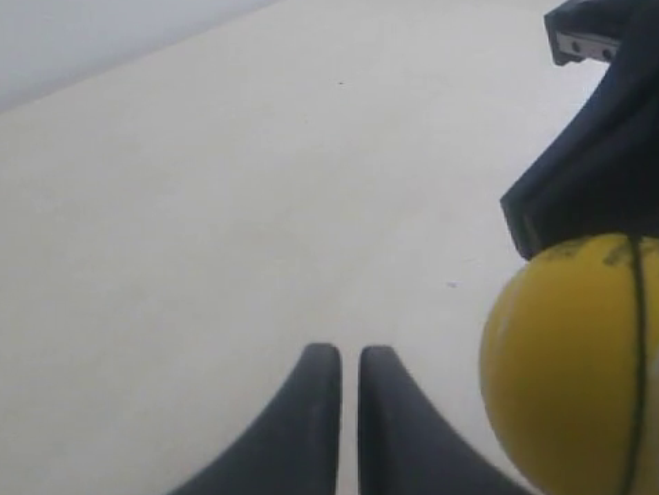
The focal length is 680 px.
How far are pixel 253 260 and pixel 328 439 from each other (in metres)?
0.28

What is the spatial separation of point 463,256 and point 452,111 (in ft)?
0.61

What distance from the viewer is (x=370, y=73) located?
580mm

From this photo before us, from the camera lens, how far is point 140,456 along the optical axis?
26.8 centimetres

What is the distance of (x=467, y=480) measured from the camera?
0.07 metres

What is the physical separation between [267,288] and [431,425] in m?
0.26

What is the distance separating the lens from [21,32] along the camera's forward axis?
522 millimetres

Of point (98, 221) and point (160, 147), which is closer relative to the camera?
point (98, 221)

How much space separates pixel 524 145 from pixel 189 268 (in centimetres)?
24.7

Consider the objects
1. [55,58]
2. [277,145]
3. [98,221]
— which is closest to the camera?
[98,221]

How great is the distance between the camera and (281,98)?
540 mm

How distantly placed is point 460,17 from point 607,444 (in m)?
0.65

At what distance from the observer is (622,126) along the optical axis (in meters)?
0.16

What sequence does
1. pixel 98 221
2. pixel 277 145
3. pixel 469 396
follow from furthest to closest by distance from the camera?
pixel 277 145 > pixel 98 221 > pixel 469 396

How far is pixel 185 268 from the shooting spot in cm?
36.4

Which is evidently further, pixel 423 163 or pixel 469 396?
pixel 423 163

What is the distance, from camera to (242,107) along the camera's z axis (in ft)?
1.74

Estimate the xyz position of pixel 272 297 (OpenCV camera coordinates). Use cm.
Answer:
(-2.8, 2.5, 34.2)

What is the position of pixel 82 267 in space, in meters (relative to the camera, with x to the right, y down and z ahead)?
(-0.130, 0.010, 0.368)

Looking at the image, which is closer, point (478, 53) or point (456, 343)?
point (456, 343)

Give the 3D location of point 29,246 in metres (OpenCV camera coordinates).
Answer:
(-0.164, -0.001, 0.385)

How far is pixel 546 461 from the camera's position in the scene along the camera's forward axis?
0.426ft

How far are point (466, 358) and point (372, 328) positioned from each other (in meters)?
0.05
